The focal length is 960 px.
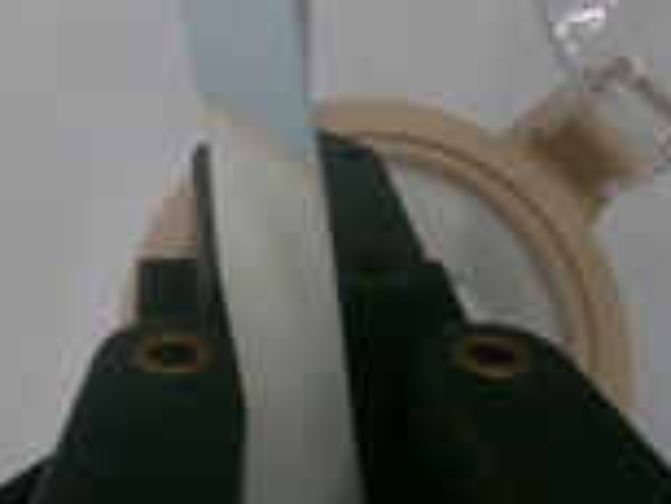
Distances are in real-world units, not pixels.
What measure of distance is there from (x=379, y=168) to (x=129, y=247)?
0.431 ft

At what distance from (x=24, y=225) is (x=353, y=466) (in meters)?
0.168

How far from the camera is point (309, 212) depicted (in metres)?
0.091

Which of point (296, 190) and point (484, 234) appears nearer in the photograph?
point (296, 190)

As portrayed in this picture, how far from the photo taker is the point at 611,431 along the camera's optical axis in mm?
72

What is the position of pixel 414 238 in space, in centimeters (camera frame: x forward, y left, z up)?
(9.8, -0.8, 0.1)

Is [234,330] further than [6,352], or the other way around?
[6,352]

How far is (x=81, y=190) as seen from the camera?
23.4cm

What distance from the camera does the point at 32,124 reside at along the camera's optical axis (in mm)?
235

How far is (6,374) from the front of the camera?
0.222 meters

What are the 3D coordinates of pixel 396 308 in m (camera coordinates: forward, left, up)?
(0.089, -0.005, -0.005)

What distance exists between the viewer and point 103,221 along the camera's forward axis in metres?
0.234

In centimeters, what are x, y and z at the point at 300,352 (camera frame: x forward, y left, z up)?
(8.6, 0.3, -0.9)

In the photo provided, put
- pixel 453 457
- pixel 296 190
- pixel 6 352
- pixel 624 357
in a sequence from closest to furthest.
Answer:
pixel 453 457, pixel 296 190, pixel 624 357, pixel 6 352

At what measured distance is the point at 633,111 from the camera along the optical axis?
5.83 inches

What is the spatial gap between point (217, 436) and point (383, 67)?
0.662 ft

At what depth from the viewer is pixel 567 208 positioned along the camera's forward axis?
15.7 cm

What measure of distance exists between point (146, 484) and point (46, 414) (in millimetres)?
169

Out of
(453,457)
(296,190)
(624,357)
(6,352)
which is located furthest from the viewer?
(6,352)

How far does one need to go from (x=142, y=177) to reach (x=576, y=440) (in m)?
0.183

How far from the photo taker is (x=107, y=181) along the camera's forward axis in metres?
0.236

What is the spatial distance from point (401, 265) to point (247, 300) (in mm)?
16

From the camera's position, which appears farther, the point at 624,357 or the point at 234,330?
the point at 624,357
